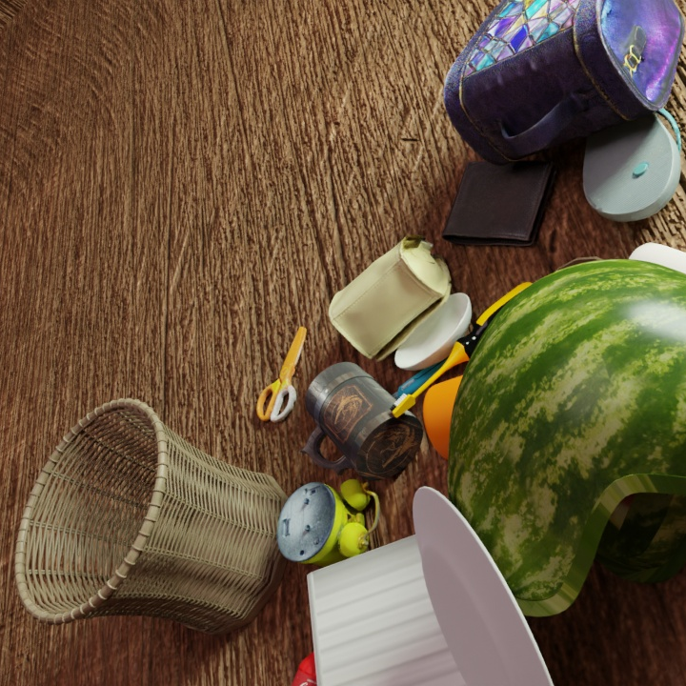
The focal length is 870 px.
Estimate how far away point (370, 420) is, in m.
0.867
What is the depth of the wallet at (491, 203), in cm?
96.8
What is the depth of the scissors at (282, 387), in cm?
106.9
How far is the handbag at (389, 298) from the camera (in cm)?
96.0
